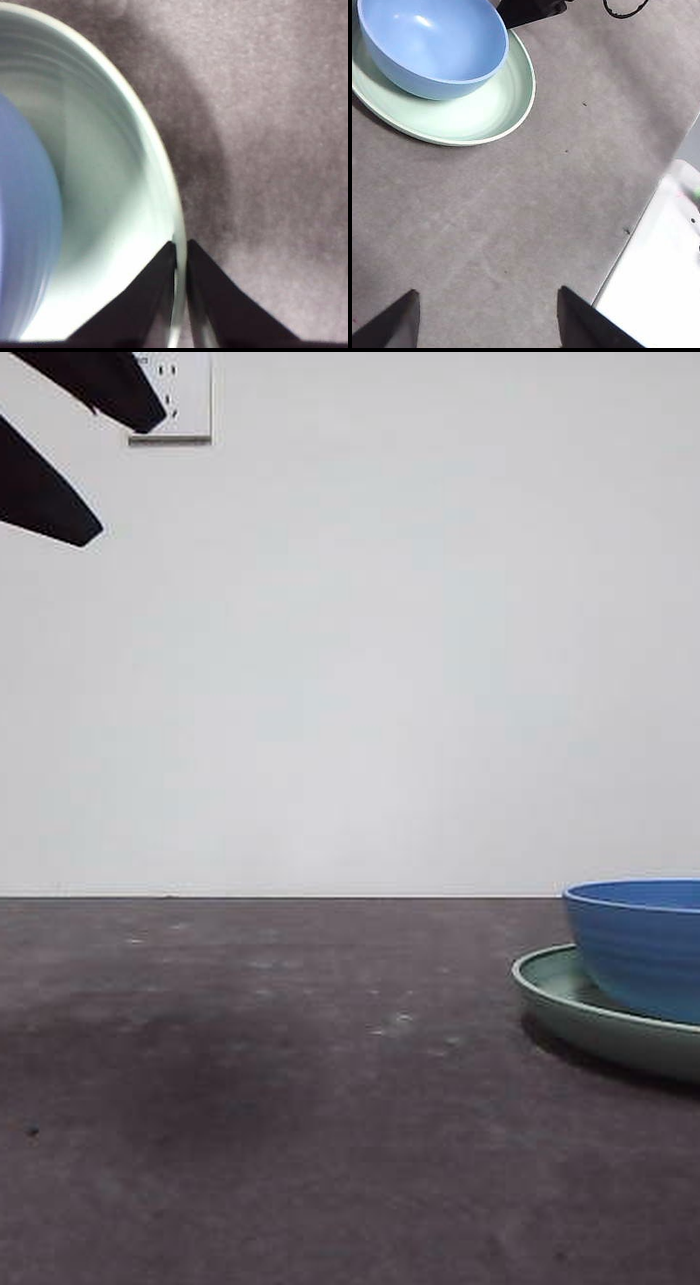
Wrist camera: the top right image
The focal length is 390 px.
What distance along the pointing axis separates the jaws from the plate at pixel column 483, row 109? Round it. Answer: The forward offset of the plate at pixel column 483, row 109 from the gripper's fingertips along the approach axis is 31 centimetres.
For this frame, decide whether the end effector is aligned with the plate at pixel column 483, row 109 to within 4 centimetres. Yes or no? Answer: Yes
